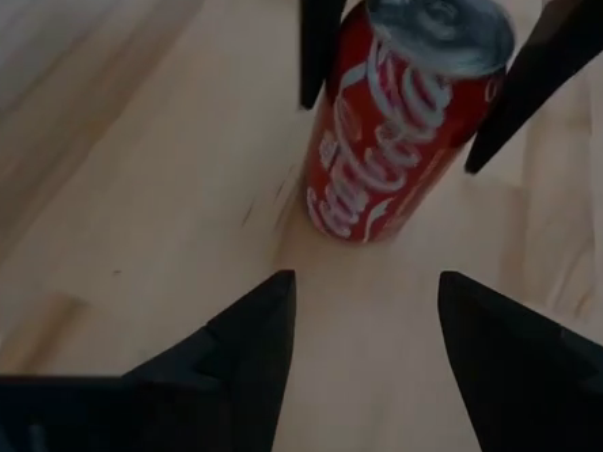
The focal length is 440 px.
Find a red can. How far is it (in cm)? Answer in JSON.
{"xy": [425, 50], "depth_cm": 13.9}
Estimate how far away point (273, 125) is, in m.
0.268
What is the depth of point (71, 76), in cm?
25.5
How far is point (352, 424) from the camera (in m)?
0.196
